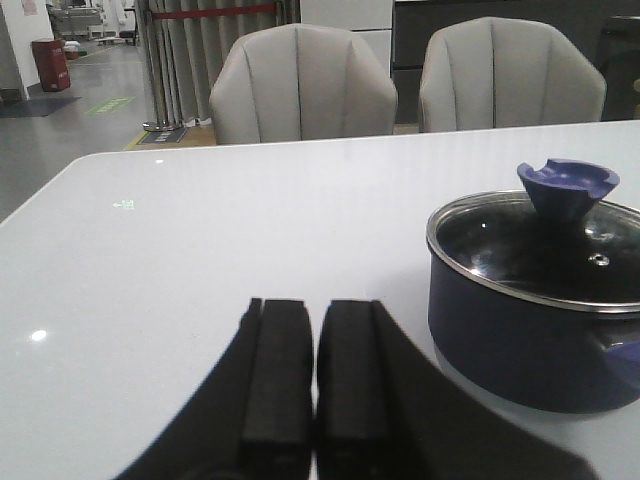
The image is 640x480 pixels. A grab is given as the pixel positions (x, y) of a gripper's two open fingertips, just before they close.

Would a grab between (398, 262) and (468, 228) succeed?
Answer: Yes

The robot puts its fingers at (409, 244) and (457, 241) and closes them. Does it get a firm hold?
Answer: Yes

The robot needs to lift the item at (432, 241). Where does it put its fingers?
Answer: [[412, 248], [454, 241]]

